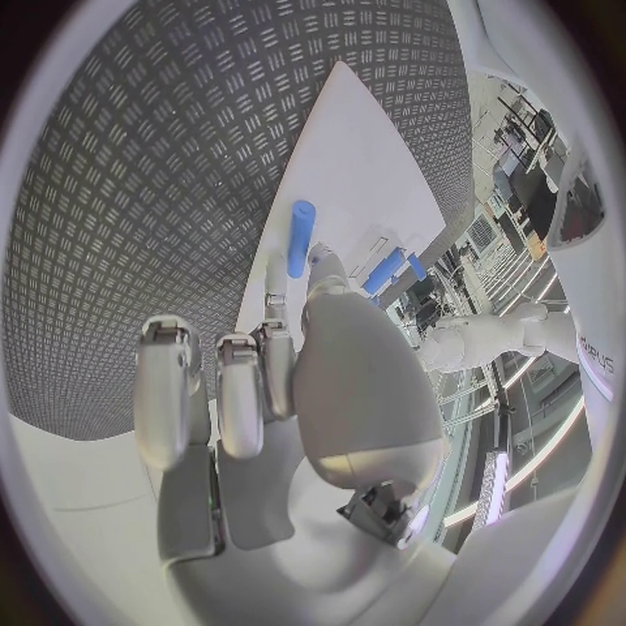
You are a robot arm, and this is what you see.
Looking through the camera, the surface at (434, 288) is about 1400 mm away.
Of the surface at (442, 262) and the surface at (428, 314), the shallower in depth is the surface at (442, 262).
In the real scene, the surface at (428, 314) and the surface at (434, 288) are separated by 211 mm, point to point.
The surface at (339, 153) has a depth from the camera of 86 mm.
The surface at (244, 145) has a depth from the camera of 63 mm.
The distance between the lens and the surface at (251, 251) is 116 mm.
